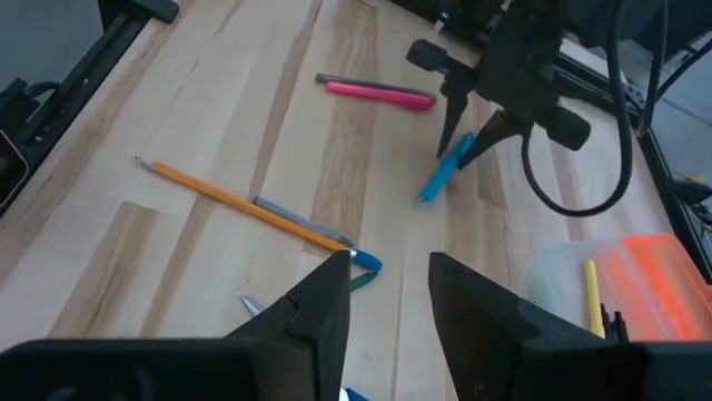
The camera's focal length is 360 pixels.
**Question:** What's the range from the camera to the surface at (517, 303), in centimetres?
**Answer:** 7.2 centimeters

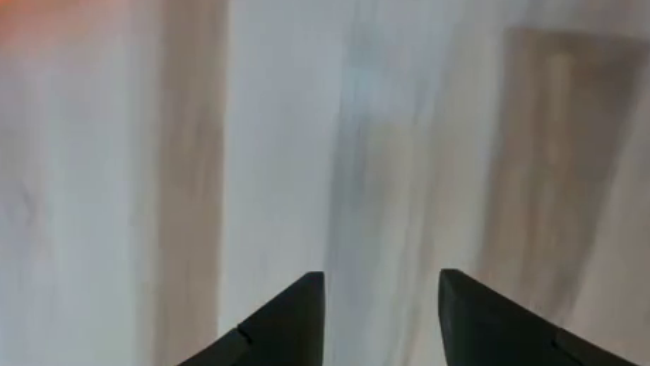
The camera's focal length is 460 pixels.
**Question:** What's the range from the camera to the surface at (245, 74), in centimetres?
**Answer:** 16.6 centimeters

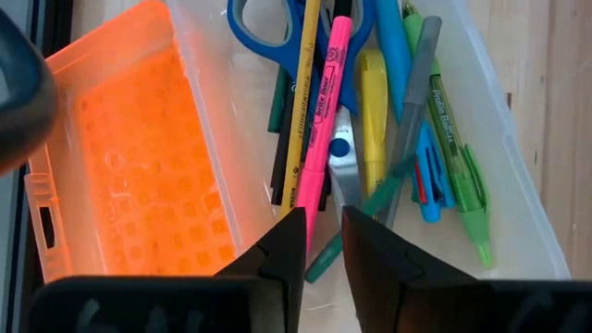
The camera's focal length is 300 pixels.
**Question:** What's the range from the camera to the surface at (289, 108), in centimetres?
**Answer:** 16.6 centimeters

